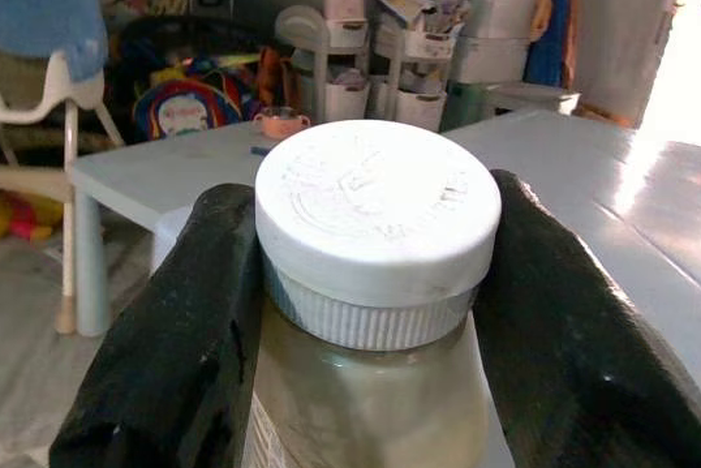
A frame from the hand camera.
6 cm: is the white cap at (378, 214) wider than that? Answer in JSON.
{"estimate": false}

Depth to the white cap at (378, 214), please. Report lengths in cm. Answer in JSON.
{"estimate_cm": 7.2}

